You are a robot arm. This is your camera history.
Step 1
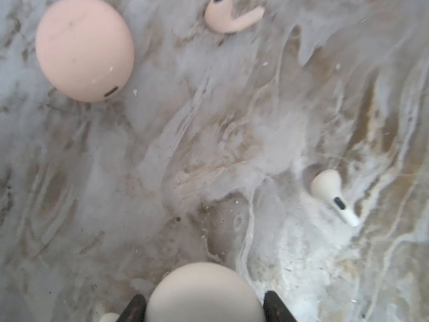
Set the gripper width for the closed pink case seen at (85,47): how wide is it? 4.8 centimeters
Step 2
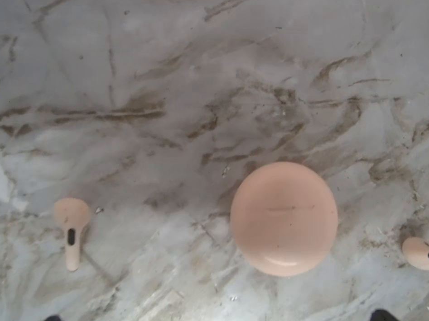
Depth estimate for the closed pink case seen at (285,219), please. 13.6 centimeters
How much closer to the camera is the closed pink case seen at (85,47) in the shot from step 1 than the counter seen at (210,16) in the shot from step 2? 3.7 centimeters
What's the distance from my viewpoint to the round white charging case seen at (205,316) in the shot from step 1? 7.9 centimeters
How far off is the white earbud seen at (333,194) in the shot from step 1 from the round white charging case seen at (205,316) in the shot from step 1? 8.2 centimeters
